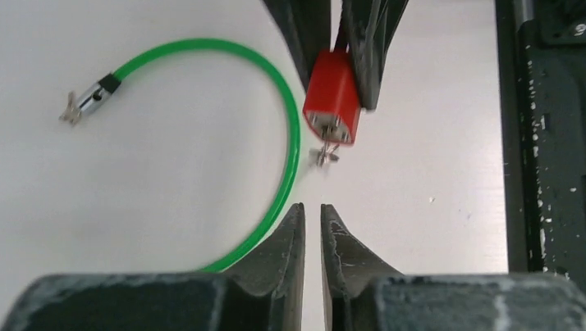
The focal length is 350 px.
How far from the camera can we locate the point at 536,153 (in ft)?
1.095

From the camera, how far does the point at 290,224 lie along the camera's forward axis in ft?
0.382

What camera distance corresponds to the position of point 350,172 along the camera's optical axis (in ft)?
1.229

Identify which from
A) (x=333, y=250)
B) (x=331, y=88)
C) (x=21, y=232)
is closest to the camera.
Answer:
(x=333, y=250)

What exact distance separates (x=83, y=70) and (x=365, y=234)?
0.423m

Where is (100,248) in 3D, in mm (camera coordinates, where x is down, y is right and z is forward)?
(97, -222, 419)

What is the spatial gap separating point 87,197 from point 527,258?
0.489m

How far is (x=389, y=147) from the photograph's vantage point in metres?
0.371

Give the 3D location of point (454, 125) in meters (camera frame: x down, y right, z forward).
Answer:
(-0.042, 0.170, 0.361)

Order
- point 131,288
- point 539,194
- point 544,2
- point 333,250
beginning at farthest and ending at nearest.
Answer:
point 544,2
point 539,194
point 333,250
point 131,288

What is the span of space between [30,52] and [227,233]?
1.286ft

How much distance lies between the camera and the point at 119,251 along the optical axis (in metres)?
0.413

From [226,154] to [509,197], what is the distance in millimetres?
305

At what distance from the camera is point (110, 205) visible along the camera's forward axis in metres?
0.429

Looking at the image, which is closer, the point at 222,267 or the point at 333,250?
the point at 333,250

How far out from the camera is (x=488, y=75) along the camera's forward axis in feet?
1.197

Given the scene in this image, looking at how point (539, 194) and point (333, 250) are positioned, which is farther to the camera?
point (539, 194)

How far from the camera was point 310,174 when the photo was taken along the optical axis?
38.4cm

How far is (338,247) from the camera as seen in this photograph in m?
0.095

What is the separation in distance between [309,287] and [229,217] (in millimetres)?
115

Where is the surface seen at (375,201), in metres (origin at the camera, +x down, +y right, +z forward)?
(0.038, 0.086, 0.362)

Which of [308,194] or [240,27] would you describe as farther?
[240,27]

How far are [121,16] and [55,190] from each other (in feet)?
0.799
